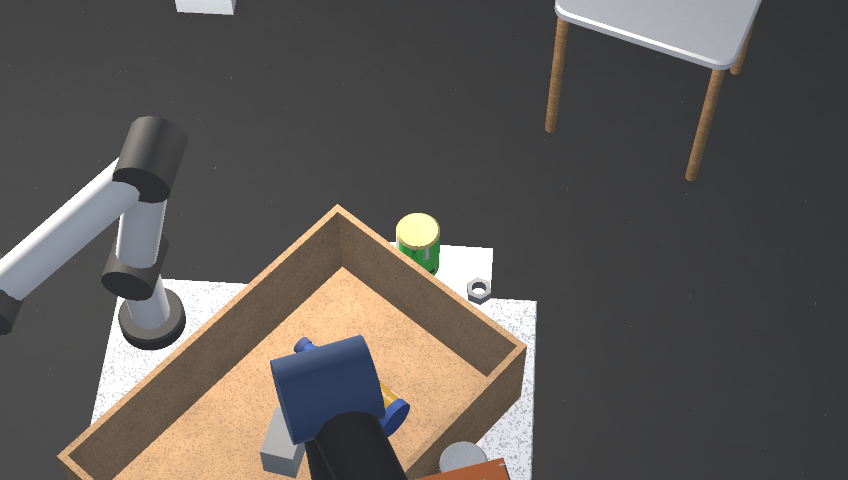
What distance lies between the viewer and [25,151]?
3.725 metres

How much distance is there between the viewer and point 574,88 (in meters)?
3.843

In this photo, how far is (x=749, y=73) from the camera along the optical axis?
3873 mm

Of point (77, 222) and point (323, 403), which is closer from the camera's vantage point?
point (323, 403)

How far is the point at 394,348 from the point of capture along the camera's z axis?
2.428 metres

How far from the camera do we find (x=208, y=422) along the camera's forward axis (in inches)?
92.60

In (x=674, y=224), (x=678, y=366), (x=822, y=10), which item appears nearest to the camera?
(x=678, y=366)

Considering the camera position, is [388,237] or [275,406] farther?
[388,237]

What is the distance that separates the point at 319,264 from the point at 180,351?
0.313 meters

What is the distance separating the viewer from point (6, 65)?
388.2cm

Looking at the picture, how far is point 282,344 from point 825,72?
2.041 m

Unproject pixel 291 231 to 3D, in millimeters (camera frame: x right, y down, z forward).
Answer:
(-326, -21, 3592)

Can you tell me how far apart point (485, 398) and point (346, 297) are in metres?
0.369

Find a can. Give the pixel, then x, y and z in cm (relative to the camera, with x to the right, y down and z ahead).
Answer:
(420, 240), at (-0.6, 0.1, 241.8)

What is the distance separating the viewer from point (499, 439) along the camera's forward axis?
2.340 meters

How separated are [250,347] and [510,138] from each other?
1.497m

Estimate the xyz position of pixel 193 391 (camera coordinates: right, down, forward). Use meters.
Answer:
(-0.370, 0.243, 2.342)

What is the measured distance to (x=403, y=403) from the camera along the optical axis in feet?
7.561
